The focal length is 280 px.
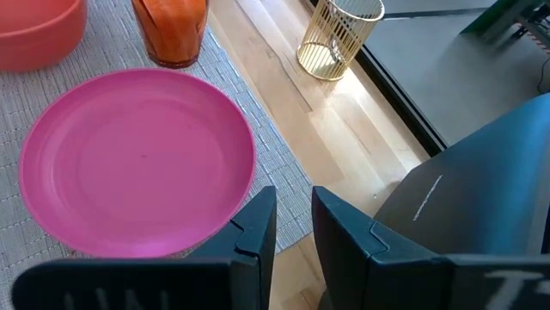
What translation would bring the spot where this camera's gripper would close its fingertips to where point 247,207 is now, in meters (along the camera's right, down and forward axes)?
(-0.019, -0.003, -0.025)

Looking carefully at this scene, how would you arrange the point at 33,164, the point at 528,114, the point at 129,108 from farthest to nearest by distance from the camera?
the point at 129,108 → the point at 33,164 → the point at 528,114

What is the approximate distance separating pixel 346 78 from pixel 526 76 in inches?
104.84

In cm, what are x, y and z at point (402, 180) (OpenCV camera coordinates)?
(14.7, 2.9, 31.6)

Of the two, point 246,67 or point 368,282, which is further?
point 246,67

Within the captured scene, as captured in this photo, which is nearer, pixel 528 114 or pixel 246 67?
pixel 528 114

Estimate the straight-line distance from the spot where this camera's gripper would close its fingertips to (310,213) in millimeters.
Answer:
188

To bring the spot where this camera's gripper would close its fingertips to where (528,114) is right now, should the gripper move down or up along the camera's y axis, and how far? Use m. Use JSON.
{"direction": "up", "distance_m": 0.046}

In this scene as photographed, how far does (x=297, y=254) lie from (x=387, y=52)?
1984mm

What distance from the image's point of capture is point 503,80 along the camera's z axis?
208.2 centimetres

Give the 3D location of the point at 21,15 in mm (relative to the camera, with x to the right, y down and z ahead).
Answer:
(-276, -152, 302)

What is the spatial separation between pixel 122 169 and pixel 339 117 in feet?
0.858

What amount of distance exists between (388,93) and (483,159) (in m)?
0.232

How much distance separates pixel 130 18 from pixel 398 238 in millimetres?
415

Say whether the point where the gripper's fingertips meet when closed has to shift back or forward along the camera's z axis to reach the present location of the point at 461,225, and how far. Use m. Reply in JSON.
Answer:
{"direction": "forward", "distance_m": 0.044}

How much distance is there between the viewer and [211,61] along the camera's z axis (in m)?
0.361

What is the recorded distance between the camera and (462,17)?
243.9cm

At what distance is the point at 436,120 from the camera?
5.500 ft

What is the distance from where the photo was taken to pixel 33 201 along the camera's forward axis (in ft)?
0.693

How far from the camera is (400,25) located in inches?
83.71

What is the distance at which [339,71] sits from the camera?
0.395 meters

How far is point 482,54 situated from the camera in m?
2.209

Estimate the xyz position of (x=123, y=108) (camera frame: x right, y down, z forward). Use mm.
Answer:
(-156, -48, 287)

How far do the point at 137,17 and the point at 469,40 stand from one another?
109.03 inches

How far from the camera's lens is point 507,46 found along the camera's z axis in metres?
2.376

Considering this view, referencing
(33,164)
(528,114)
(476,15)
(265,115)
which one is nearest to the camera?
(528,114)

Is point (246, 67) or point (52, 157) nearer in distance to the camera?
point (52, 157)
